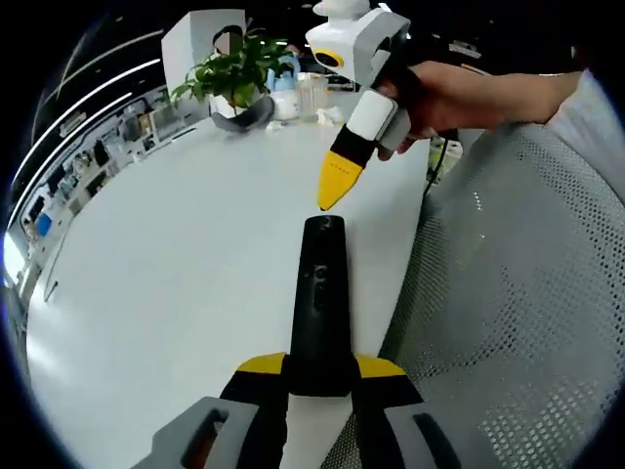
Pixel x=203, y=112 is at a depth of 181.2cm.
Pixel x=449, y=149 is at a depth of 73.0cm.
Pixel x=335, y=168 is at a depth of 12.6cm.
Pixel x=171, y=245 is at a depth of 19.8cm.
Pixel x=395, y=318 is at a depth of 15.1cm.
